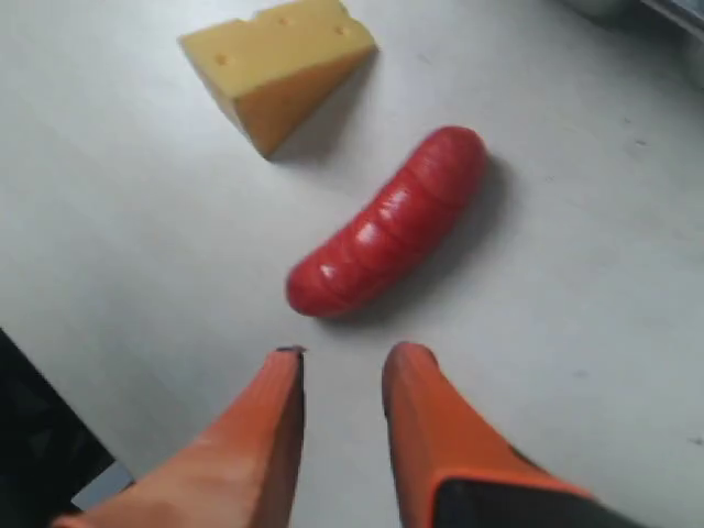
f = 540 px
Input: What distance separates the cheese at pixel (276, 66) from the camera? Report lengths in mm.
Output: 199 millimetres.
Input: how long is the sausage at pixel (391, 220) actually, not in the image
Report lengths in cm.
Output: That's around 9.1 centimetres.
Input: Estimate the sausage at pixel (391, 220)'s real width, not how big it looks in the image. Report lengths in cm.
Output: Around 2.8 centimetres, I'd say.
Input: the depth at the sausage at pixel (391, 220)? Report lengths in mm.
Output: Its depth is about 186 millimetres.
